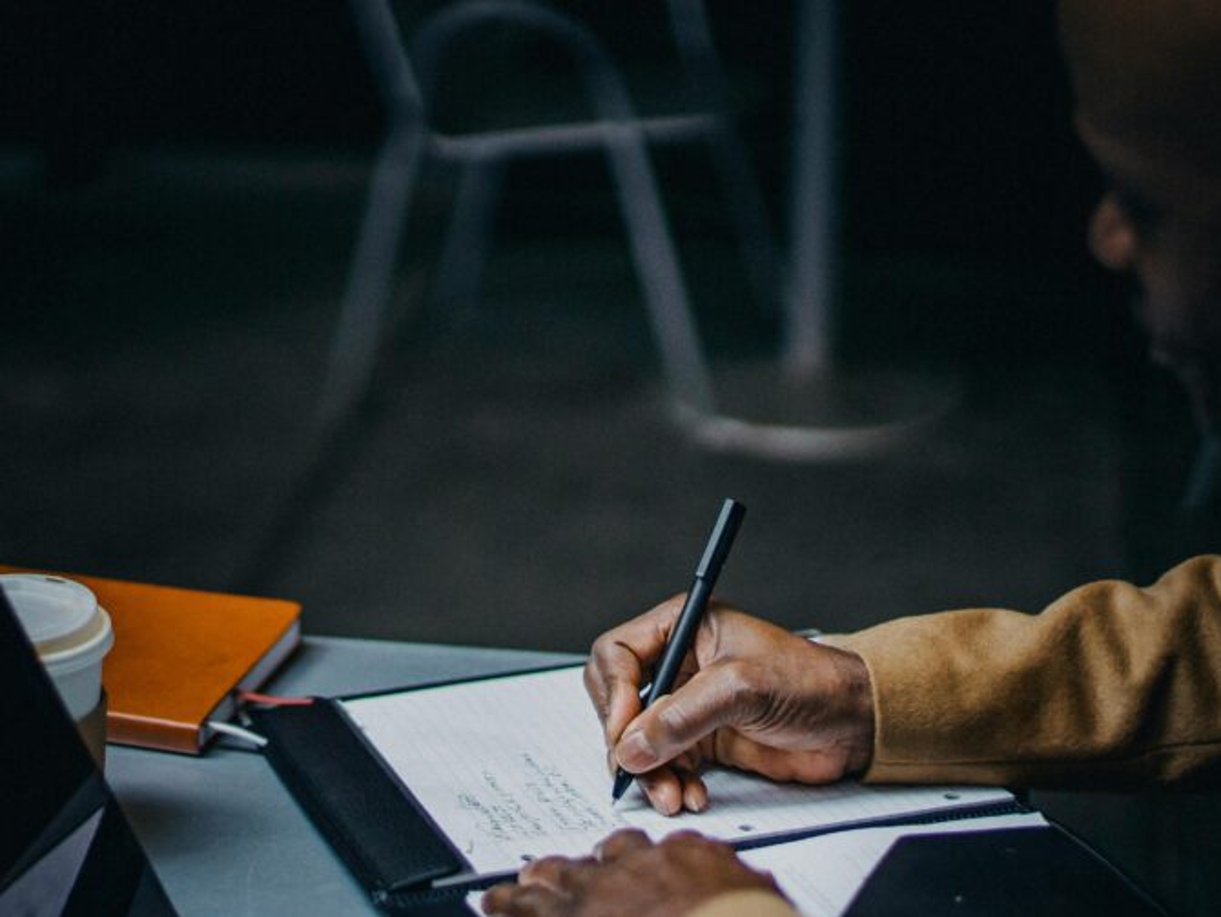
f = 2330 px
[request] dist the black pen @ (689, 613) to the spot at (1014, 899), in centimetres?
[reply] Just about 20.6 cm.
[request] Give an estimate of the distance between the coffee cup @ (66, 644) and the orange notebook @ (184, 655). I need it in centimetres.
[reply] That's roughly 17.2 cm.
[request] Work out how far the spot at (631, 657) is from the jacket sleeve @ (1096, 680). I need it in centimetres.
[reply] Straight line: 21.0 cm.
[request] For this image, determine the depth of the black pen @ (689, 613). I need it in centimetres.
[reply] Depth: 104.3 cm.
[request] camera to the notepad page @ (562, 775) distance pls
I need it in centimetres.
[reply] Close to 102.9 cm.
